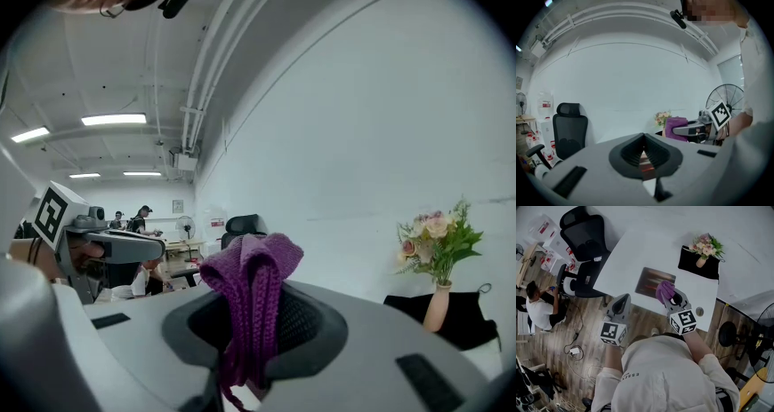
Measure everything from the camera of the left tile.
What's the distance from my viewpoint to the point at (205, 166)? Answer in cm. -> Close to 281 centimetres.
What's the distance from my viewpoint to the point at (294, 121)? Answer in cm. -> Close to 72 centimetres.
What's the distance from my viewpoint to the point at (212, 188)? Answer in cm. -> Close to 242 centimetres.
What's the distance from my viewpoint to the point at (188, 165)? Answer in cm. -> Close to 324 centimetres.
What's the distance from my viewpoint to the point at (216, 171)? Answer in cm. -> Close to 215 centimetres.
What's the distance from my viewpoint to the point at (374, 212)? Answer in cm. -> Close to 39 centimetres.
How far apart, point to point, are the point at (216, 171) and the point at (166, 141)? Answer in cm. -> Around 184 centimetres.
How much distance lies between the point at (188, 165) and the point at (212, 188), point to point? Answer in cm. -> The distance is about 148 centimetres.
